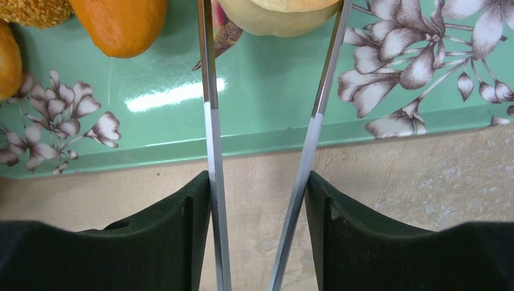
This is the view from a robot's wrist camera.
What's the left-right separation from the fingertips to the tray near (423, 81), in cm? 11.0 centimeters to the right
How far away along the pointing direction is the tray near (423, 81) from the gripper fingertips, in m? 0.063 meters
